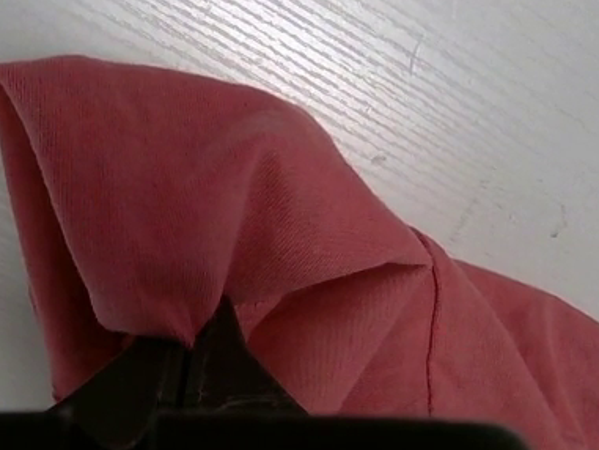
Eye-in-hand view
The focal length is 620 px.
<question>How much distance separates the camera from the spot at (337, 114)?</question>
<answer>Roughly 19.2 centimetres.</answer>
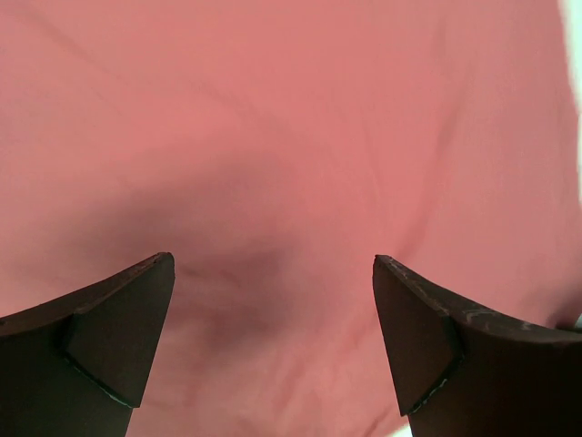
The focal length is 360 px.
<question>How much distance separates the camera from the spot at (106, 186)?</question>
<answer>Roughly 20.7 centimetres.</answer>
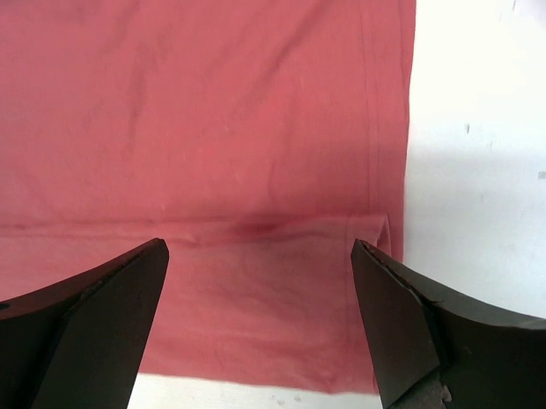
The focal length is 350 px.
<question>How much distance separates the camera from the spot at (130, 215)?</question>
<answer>Roughly 25.6 centimetres.</answer>
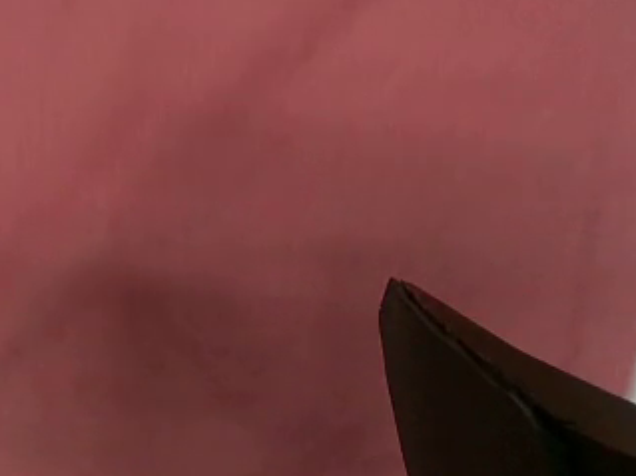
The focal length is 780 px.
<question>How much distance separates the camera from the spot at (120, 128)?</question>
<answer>Roughly 20.4 centimetres.</answer>
